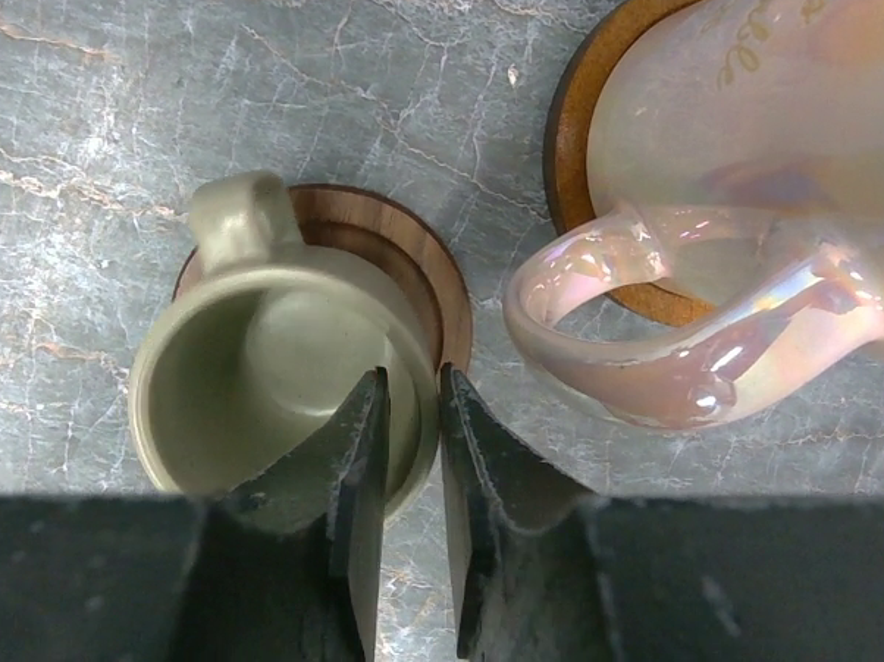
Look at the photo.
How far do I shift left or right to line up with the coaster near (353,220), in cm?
left 1.8
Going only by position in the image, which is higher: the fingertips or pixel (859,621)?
the fingertips
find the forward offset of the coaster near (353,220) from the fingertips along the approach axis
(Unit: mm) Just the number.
55
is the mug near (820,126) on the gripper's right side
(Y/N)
Y
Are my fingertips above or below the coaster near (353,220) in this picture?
below
